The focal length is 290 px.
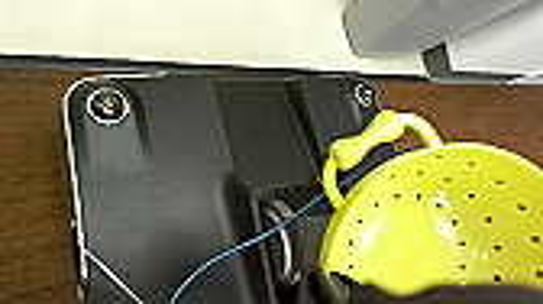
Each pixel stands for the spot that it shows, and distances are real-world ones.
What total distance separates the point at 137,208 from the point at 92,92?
0.181 meters

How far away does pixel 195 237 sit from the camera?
0.422m

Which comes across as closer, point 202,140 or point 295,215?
point 295,215

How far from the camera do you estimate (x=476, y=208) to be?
146 millimetres

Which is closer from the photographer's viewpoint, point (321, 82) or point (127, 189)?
point (127, 189)

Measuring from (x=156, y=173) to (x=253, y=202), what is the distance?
0.489 ft

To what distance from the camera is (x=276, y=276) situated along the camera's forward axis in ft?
1.341

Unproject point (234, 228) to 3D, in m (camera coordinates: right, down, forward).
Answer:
(-0.056, 0.114, 0.441)

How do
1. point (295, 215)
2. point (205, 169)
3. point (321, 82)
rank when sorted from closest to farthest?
point (295, 215)
point (205, 169)
point (321, 82)

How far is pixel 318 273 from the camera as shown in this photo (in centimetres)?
12.5

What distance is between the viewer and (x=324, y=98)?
2.108 feet

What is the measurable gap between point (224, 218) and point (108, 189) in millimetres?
166

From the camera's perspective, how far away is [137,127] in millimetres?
439

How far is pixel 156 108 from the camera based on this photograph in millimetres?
460

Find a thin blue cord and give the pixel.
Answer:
[253, 244]

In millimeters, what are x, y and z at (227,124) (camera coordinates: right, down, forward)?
(-81, -52, 549)

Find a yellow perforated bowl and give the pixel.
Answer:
[447, 221]

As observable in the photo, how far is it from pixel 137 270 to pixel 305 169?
33.8cm

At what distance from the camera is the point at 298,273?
38.1 cm
